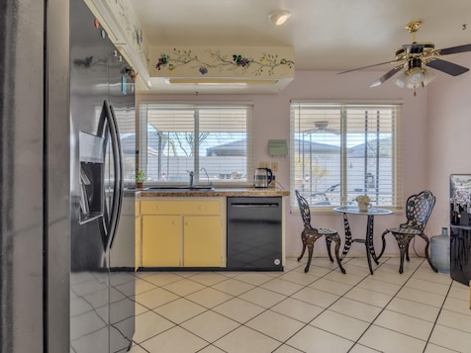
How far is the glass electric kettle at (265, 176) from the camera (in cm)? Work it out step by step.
Edge pixels: (254, 177), (275, 177)
Real span ≈ 28.4 cm
Span in pixels = 275 - 254 = 21 px
Focal length ≈ 280 px
Distance = focal length × real span / span in pixels = 280 × 28.4 / 21 = 378.7 cm
